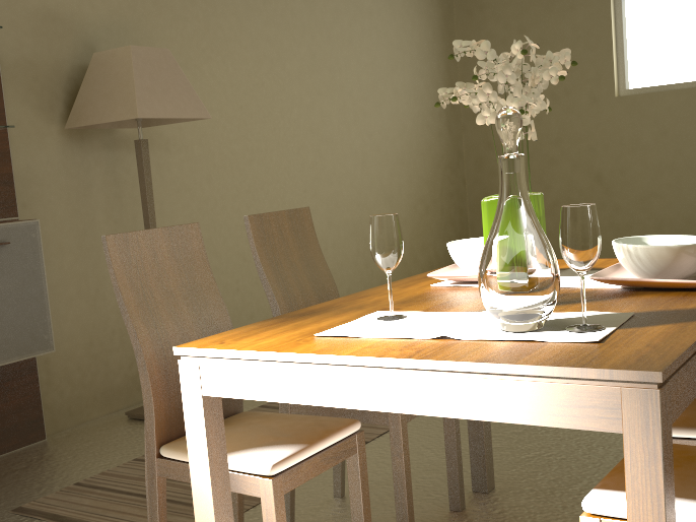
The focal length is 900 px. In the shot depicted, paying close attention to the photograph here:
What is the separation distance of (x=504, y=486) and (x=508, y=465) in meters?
0.22

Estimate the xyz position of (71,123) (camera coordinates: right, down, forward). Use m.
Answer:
(-1.31, -0.65, 4.26)

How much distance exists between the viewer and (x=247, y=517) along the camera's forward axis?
3.02 m

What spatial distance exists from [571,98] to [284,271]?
5.25 metres

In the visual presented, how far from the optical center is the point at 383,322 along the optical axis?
1.95 metres

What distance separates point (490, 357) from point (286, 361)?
16.2 inches

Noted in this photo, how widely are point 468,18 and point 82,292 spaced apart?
4.75 meters

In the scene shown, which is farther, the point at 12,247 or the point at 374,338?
the point at 12,247

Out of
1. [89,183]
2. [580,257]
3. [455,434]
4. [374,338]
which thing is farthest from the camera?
[89,183]

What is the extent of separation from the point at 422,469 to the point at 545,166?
4.82 meters

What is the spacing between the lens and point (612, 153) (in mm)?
7363

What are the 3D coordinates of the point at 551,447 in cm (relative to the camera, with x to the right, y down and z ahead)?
(79, 72, 349)

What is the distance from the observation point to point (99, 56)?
425cm

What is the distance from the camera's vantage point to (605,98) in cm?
734

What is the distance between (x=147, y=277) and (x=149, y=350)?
205 millimetres

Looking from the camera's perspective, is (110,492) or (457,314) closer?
(457,314)

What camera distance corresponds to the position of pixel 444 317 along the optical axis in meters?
1.96

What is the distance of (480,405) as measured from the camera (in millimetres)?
1525

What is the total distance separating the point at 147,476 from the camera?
2.32 m

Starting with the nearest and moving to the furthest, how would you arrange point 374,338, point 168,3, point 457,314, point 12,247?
point 374,338 < point 457,314 < point 12,247 < point 168,3

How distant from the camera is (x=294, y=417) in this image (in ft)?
7.91

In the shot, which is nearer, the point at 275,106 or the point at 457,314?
the point at 457,314

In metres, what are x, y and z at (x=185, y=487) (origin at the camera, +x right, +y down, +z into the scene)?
(-0.61, 0.85, 3.35)
